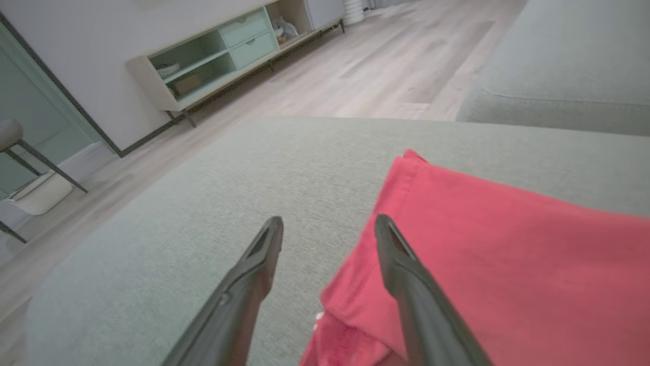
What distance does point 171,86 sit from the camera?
1.785 metres

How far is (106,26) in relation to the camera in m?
1.489

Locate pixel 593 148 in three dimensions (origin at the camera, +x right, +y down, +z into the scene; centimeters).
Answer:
(22.5, -4.6, 19.9)

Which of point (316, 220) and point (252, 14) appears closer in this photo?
point (316, 220)

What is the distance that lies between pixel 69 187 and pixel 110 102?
635mm

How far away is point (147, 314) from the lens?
207 mm

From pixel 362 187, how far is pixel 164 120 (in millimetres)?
2178

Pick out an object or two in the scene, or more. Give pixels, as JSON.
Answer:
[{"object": "red cloth", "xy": [508, 254]}]

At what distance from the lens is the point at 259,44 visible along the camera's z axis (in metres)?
1.938

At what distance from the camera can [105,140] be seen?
166.4cm

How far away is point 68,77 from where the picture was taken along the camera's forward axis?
1.427 metres

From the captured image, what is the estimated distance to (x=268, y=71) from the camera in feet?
7.538

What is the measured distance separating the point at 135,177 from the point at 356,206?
1697 mm

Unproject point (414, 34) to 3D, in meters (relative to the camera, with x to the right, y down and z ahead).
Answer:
(0.679, -1.279, 1.870)

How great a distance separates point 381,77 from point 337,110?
400 mm

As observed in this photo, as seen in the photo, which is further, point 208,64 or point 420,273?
point 208,64

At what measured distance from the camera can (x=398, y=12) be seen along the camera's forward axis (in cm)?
263.6

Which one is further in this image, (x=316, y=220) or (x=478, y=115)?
(x=478, y=115)
